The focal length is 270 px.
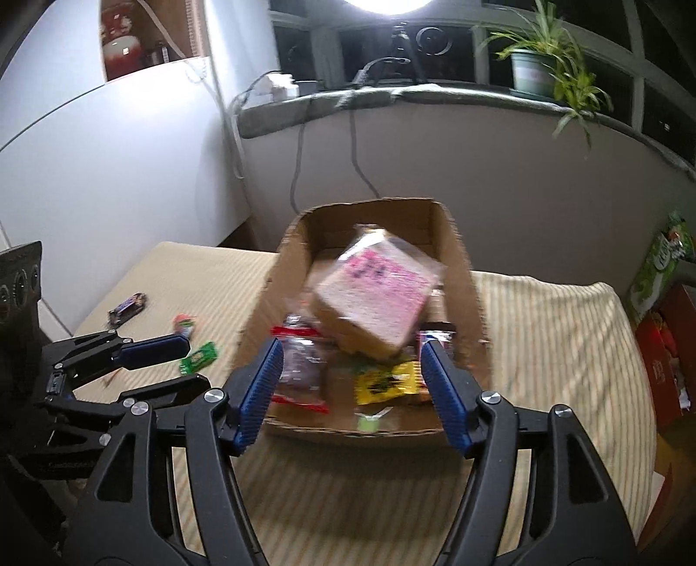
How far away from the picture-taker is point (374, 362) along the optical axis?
206 mm

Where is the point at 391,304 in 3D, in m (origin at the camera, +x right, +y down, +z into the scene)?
(0.033, 0.023, 0.209)

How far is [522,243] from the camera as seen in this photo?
527mm

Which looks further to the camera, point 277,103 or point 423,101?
point 277,103

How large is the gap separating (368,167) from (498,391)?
0.505 m

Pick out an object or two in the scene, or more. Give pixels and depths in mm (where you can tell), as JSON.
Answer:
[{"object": "potted plant", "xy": [535, 70]}, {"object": "white cabinet", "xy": [109, 174]}, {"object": "cardboard box", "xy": [370, 207], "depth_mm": 322}, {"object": "green carton", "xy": [661, 266]}, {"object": "green packet", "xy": [198, 357], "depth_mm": 243}, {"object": "dark chocolate bar", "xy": [127, 308], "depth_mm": 305}]

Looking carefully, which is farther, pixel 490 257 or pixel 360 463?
pixel 490 257

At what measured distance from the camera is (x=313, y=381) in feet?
0.605

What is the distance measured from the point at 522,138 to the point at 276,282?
50.7 cm

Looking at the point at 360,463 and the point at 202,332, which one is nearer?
the point at 360,463

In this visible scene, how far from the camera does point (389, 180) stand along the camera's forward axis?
1.834 ft

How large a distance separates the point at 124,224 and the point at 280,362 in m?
0.549

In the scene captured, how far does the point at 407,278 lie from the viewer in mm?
223

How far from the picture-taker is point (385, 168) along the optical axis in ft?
1.788

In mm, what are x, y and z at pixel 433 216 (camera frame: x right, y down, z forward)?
(101, -71, 307)

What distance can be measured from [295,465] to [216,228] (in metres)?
0.660

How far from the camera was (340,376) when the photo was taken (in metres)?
0.210

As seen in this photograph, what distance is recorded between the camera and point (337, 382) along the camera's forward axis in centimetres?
20.8
